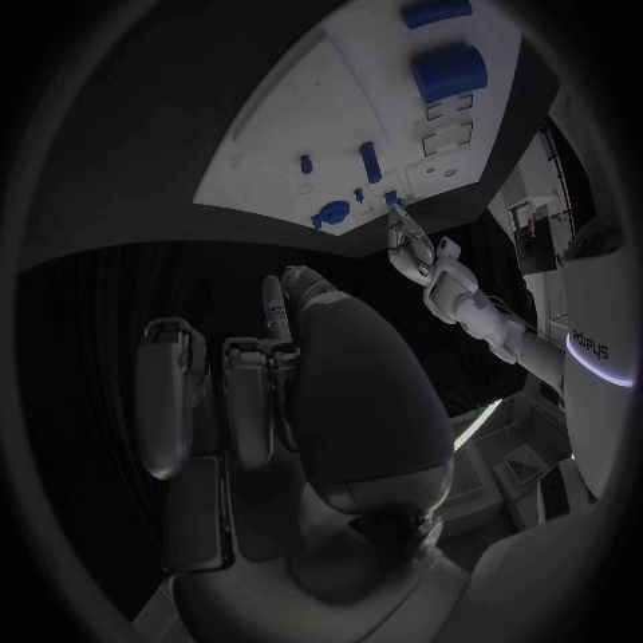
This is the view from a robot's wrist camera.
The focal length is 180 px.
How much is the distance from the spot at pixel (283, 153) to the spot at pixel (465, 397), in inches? About 66.2 inches.
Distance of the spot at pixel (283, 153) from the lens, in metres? About 0.152 metres.
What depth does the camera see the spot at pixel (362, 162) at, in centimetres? About 19.5 centimetres.
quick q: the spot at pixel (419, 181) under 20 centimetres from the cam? No.
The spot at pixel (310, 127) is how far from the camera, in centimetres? About 13.0 centimetres.
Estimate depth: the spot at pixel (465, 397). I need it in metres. About 1.112 metres.
